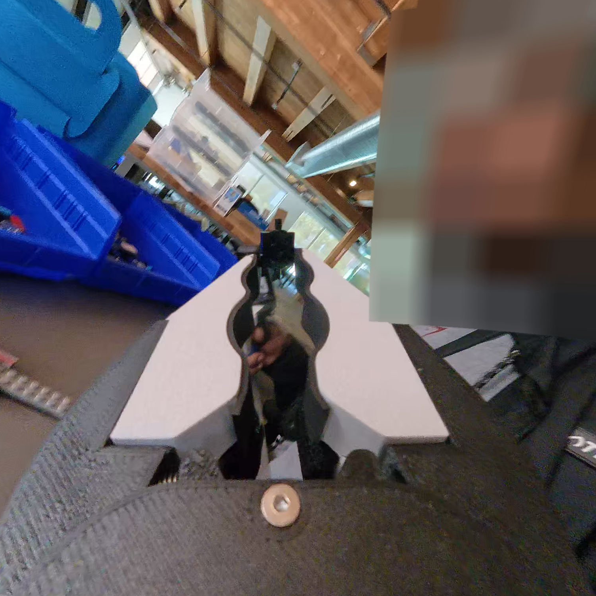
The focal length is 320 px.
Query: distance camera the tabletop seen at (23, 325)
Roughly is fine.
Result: approximately 26 cm
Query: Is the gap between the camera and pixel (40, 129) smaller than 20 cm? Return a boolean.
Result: false
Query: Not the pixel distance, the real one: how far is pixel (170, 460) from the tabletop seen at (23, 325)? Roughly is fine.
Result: approximately 30 cm
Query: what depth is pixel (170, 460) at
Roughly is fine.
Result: approximately 6 cm
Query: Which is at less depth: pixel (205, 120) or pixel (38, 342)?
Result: pixel (38, 342)
